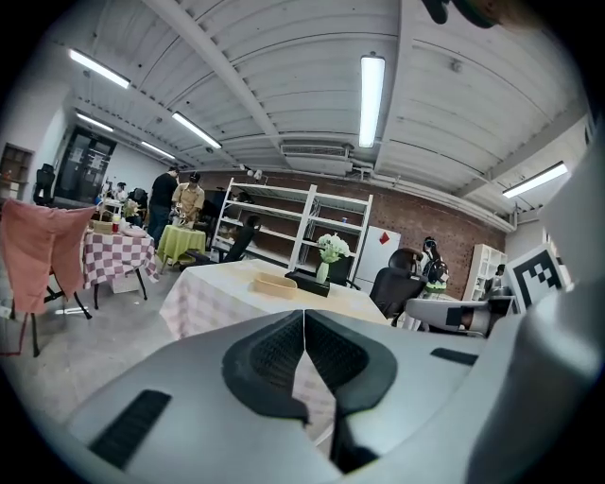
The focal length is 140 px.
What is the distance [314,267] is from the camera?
267.2cm

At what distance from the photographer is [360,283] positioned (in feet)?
6.71

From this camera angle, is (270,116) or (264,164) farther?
(264,164)

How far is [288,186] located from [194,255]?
2.62m

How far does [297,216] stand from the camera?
244.0 centimetres

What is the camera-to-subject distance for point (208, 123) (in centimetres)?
215.3

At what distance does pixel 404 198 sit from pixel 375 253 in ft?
4.86

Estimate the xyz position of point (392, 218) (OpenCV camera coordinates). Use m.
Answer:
(1.769, -0.444, 2.506)

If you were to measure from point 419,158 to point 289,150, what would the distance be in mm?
2326

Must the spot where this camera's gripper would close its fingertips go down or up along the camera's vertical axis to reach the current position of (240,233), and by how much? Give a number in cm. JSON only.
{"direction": "up", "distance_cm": 12.0}

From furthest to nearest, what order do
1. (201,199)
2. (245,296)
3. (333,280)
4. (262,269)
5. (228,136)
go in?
1. (228,136)
2. (201,199)
3. (333,280)
4. (262,269)
5. (245,296)

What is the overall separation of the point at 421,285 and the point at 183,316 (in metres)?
1.44

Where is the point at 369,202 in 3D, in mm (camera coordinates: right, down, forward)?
(1033, -601, 2053)

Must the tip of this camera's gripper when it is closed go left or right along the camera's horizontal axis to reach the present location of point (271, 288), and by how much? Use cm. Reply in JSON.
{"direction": "left", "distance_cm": 11.6}

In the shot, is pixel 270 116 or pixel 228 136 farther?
pixel 228 136

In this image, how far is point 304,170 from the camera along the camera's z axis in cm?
299.4

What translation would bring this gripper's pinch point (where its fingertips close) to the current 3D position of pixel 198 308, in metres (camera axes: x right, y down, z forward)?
(-0.382, 0.188, 0.307)

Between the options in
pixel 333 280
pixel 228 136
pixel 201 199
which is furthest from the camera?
pixel 228 136

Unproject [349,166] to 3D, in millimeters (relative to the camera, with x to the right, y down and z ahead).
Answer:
(862, -1376, 2382)

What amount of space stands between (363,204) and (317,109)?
1603 millimetres

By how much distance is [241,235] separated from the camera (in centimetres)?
122.5

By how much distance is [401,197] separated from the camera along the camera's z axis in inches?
97.69

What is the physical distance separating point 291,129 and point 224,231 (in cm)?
247.8

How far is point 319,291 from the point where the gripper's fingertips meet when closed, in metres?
0.54

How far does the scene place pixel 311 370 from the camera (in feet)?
1.09

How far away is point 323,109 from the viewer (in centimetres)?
157.5
